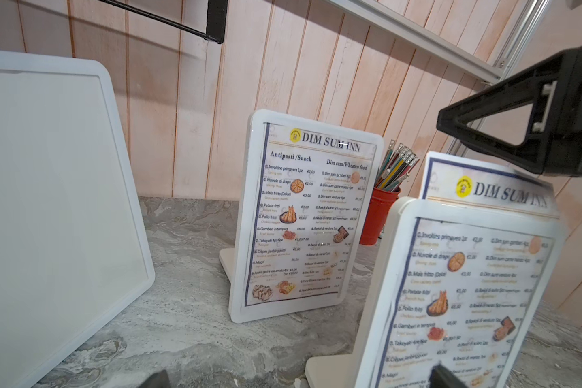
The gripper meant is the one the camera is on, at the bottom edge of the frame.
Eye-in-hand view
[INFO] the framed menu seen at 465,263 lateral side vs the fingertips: right
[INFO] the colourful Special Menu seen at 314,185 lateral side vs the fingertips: right
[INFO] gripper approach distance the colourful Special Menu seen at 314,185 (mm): 209
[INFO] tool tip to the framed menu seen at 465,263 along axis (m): 0.093
